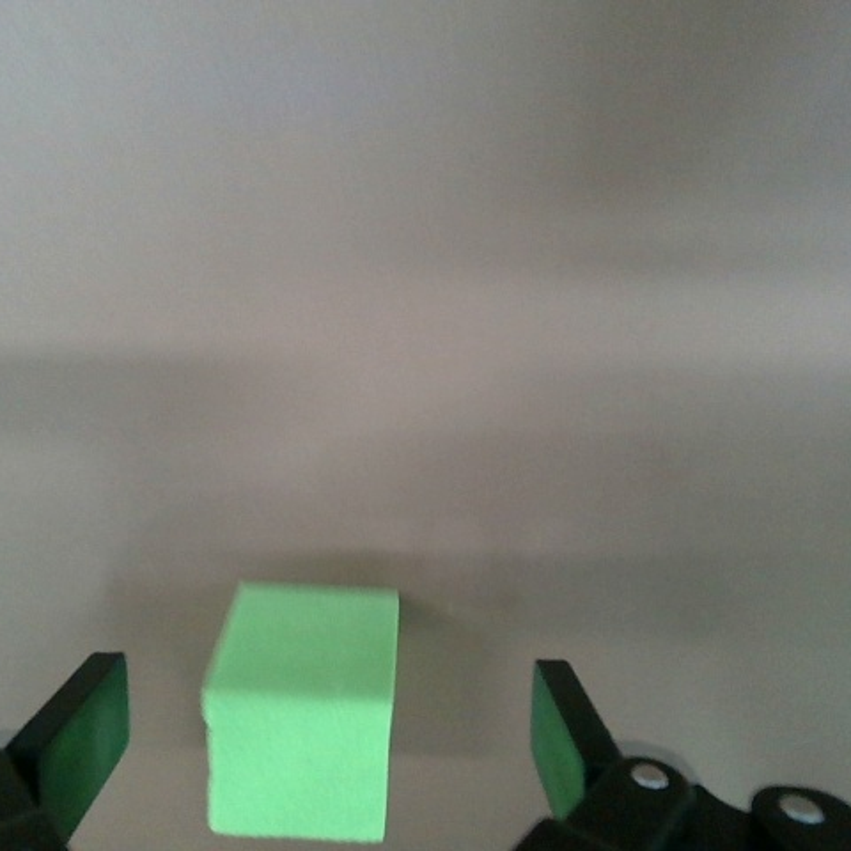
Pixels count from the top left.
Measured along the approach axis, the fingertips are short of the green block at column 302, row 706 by 3.5cm.
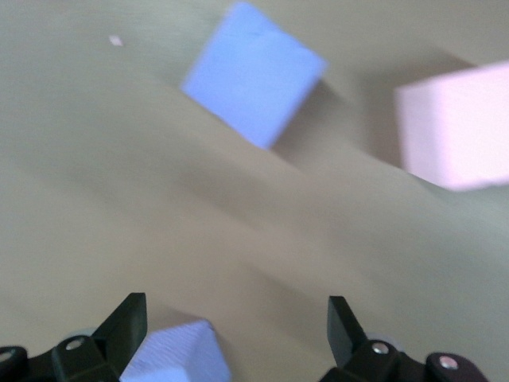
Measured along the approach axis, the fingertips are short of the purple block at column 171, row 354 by 7.4cm.
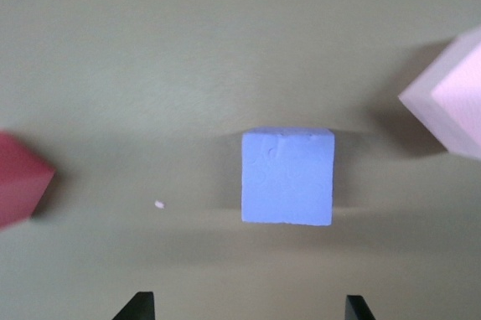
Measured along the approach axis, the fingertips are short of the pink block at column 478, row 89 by 2.4cm.
